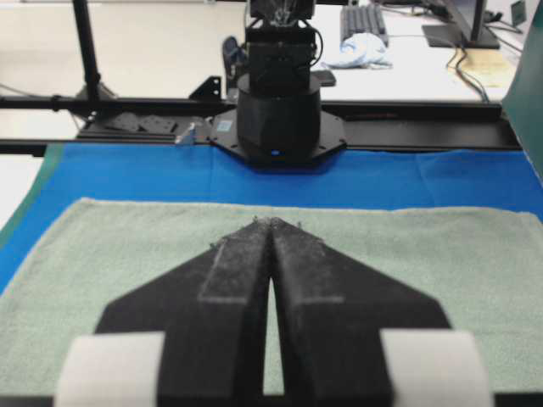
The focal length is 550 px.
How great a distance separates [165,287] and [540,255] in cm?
48.6

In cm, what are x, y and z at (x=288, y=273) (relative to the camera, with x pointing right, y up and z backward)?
(0.4, -1.2, -11.1)

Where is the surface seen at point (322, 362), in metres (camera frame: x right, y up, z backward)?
(0.008, -0.022, -0.080)

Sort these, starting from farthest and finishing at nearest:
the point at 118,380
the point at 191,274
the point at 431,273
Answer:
the point at 431,273, the point at 191,274, the point at 118,380

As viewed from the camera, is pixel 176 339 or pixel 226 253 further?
pixel 226 253

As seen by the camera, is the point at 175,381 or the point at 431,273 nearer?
the point at 175,381

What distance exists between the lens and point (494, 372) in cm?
39.1

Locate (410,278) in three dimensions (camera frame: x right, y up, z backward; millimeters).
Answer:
(121, -57, -471)

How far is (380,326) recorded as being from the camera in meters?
0.082

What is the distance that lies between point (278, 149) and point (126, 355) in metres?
0.570

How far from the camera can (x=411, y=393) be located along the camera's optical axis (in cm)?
7.7

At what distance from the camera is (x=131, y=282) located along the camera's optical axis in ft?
1.547

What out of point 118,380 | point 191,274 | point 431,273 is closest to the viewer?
point 118,380

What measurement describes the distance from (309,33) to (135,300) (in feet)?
1.768

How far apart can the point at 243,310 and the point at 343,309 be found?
0.052 ft

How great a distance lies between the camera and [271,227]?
0.143 m

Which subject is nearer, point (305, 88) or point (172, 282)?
point (172, 282)

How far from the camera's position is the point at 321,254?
116 mm

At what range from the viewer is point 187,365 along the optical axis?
0.077m

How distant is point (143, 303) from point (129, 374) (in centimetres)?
1.3

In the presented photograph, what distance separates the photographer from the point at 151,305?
0.282ft

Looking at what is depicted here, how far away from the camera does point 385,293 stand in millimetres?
94

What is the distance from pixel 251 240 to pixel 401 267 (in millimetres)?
378
